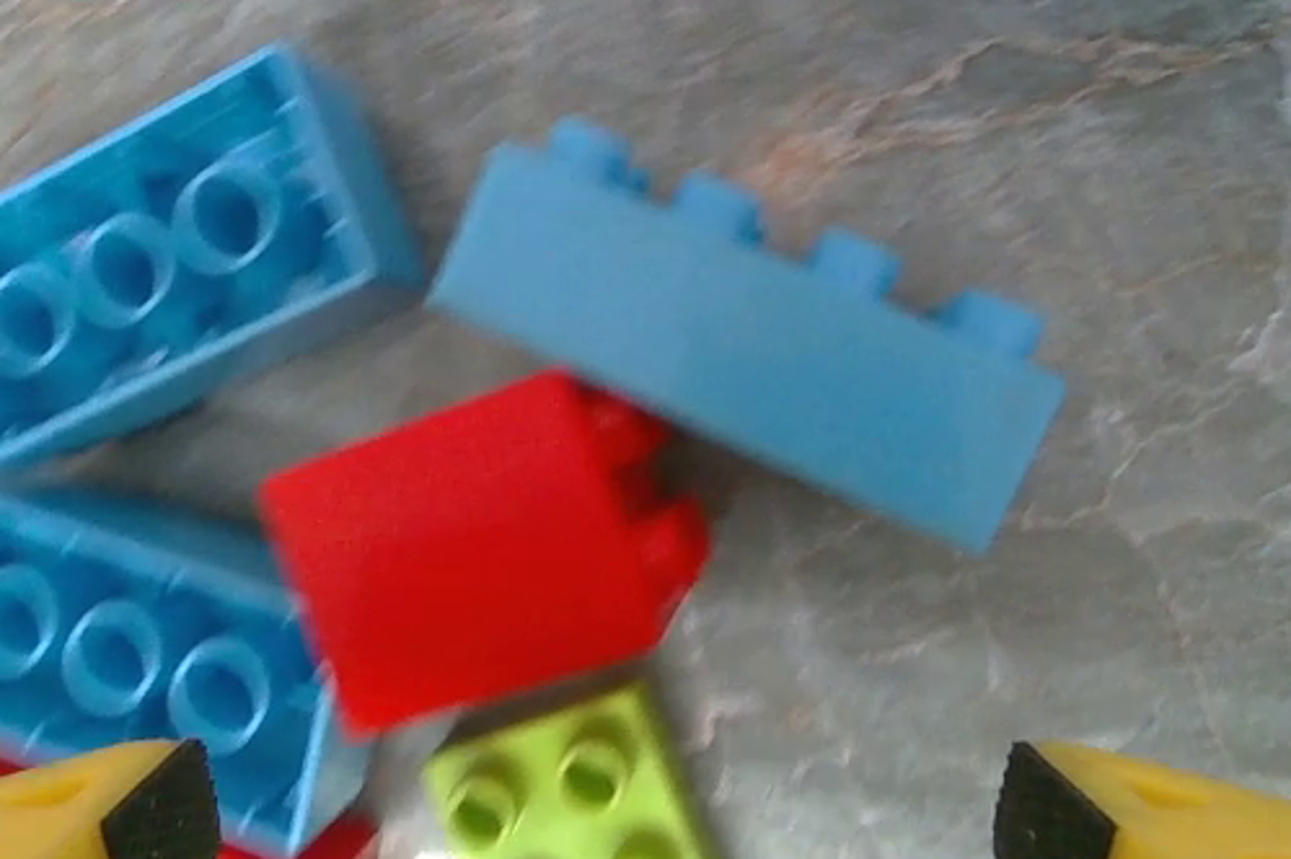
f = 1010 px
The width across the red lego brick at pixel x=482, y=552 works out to 4.3 centimeters.
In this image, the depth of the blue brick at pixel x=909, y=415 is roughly 10.0 centimeters.
